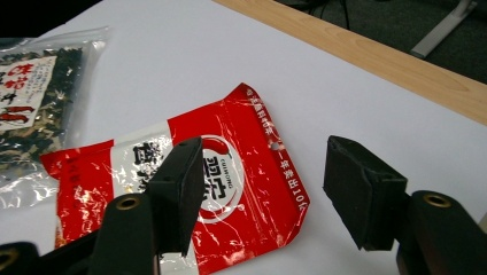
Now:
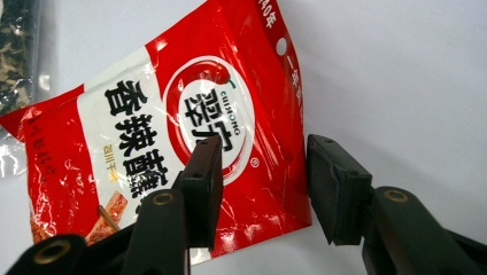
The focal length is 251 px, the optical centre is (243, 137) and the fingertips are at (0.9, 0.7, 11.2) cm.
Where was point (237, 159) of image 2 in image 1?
[228, 204]
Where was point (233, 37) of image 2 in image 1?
[233, 126]
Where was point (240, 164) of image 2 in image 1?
[230, 208]
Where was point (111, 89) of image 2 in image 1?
[138, 146]
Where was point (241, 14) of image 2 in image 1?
[240, 113]
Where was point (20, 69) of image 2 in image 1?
[57, 123]
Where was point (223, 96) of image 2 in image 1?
[222, 162]
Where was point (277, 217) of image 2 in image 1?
[259, 240]
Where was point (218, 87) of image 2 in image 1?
[219, 156]
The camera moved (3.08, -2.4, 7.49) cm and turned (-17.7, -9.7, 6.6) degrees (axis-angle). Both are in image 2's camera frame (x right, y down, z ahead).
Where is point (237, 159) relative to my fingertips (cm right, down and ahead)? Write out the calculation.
In image 1: (228, 204)
Lens distortion: small
With the camera's turn undone = (228, 204) rotated by (17.7, 9.7, -6.6) degrees = (274, 124)
Parallax in x = 274 − 237 = 37 px
Pixels from centre = 274 − 243 = 31 px
Depth = (focal length × move right − pixels from centre × move ahead) ÷ parallax = (251 × 3.08 − 31 × 7.49) ÷ 37 = (773.08 − 232.19) ÷ 37 = 540.89 ÷ 37 = 14.6 cm
Right of the camera = (x − centre x) × depth ÷ focal length = (237 − 243) × 14.6 ÷ 251 = -0.3 cm
Down from the camera = (y − centre y) × depth ÷ focal length = (159 − 137) × 14.6 ÷ 251 = 1.3 cm
Offset = (right, down, depth) − fingertips = (-0.3, 1.3, 14.6) − (0.9, 0.7, 11.2) = (-1.2, 0.6, 3.4) cm
Between the fingers? no
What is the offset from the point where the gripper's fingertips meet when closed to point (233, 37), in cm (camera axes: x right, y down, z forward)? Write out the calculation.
In image 1: (233, 126)
Lens distortion: small
With the camera's turn undone = (233, 126) rotated by (17.7, 9.7, -6.6) degrees = (271, 43)
Parallax in x = 271 − 233 = 38 px
Pixels from centre = 271 − 243 = 28 px
Depth = (focal length × move right − pixels from centre × move ahead) ÷ parallax = (251 × 3.08 − 28 × 7.49) ÷ 38 = (773.08 − 209.72) ÷ 38 = 563.36 ÷ 38 = 14.8 cm
Right of the camera = (x − centre x) × depth ÷ focal length = (233 − 243) × 14.8 ÷ 251 = -0.6 cm
Down from the camera = (y − centre y) × depth ÷ focal length = (37 − 137) × 14.8 ÷ 251 = -5.9 cm
Offset = (right, down, depth) − fingertips = (-0.6, -5.9, 14.8) − (0.9, 0.7, 11.2) = (-1.5, -6.6, 3.6) cm
Between the fingers? no
